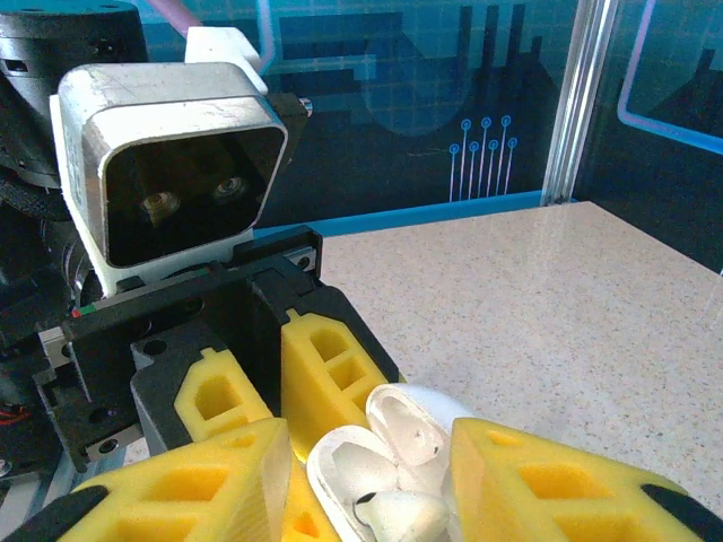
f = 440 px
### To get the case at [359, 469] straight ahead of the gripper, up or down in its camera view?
Down

